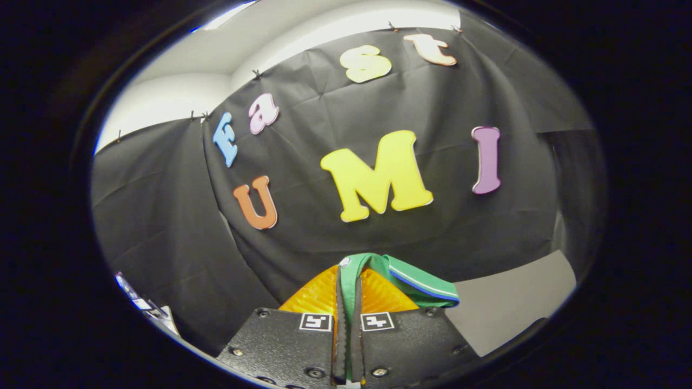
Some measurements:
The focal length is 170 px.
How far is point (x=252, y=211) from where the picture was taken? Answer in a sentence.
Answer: The range from the camera to point (x=252, y=211) is 808 millimeters.
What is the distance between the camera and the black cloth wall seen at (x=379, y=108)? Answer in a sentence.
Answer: In camera coordinates, the black cloth wall seen at (x=379, y=108) has a depth of 529 millimeters.
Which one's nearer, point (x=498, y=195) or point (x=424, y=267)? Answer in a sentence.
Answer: Of point (x=498, y=195) and point (x=424, y=267), nearest the camera position is point (x=498, y=195).
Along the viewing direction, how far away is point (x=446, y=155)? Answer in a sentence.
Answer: Measured from the camera, point (x=446, y=155) is 520 millimeters away.
